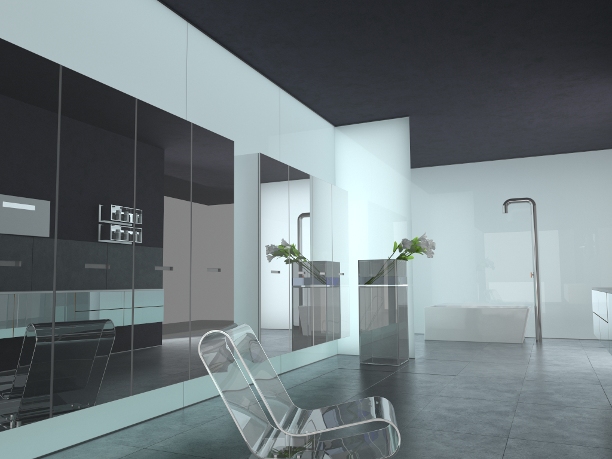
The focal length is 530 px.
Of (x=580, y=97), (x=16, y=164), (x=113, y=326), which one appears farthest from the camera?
(x=580, y=97)

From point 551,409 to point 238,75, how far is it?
4.77 m

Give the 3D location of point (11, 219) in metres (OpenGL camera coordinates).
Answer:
(-1.69, 0.12, -3.03)

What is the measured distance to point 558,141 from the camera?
998cm

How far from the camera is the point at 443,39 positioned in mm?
5742

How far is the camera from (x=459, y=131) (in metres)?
9.30

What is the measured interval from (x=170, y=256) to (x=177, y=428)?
140cm

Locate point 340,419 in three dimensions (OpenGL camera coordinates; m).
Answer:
(0.22, -1.15, -3.40)

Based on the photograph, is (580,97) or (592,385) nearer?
(592,385)

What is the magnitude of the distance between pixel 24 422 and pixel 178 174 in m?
2.18

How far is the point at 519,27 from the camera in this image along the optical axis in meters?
5.48

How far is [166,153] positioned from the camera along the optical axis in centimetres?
430

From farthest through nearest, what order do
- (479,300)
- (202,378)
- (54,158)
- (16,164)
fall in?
(479,300) → (202,378) → (54,158) → (16,164)

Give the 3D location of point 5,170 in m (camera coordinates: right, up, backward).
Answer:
(-1.71, 0.40, -3.01)

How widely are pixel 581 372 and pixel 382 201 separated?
3.67 meters

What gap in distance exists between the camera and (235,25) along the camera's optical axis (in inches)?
213

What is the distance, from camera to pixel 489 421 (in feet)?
14.5

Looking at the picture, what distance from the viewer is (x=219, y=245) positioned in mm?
4943

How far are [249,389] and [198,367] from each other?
0.85m

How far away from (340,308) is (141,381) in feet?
13.6

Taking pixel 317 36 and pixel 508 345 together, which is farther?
pixel 508 345

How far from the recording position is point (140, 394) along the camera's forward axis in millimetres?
4485

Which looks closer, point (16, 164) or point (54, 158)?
point (16, 164)
